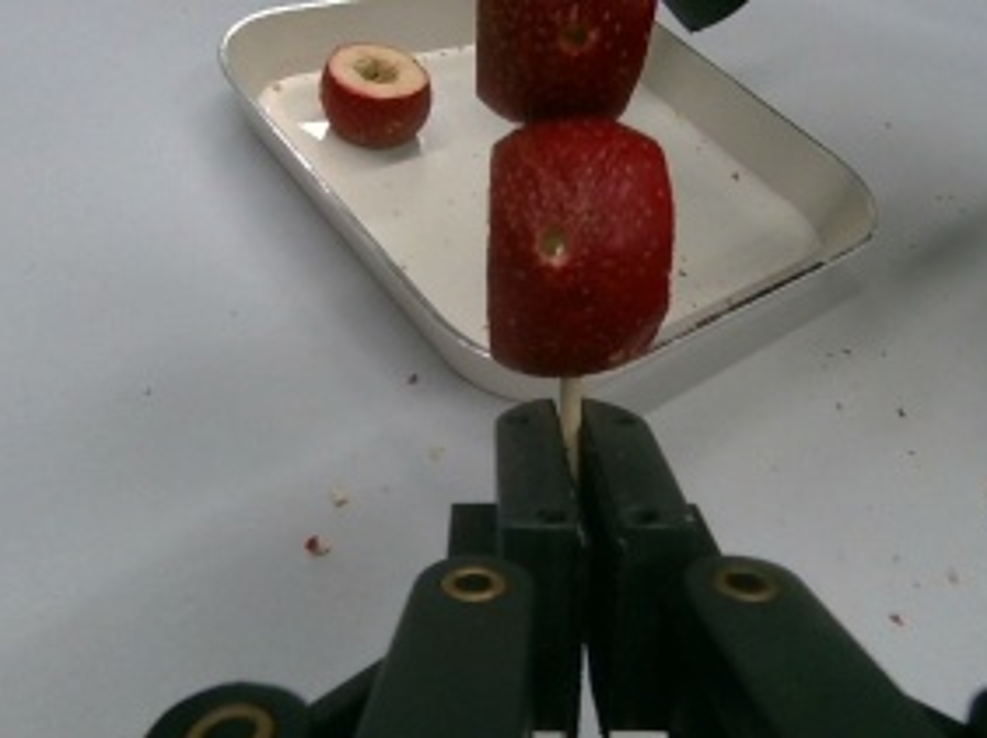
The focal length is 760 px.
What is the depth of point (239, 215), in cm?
19.0
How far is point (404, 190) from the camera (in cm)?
20.3
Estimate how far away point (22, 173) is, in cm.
18.3
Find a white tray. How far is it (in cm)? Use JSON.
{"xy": [771, 201], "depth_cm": 23.7}
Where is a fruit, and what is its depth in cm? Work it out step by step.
Position in the image: (582, 183)
Opposite edges: (581, 120), (581, 372)
Span in pixels = 372 - 120 = 252 px
True span ~ 2.5 cm
Depth = focal length * true span / span in pixels = 760 * 2.5 / 252 = 7.5 cm
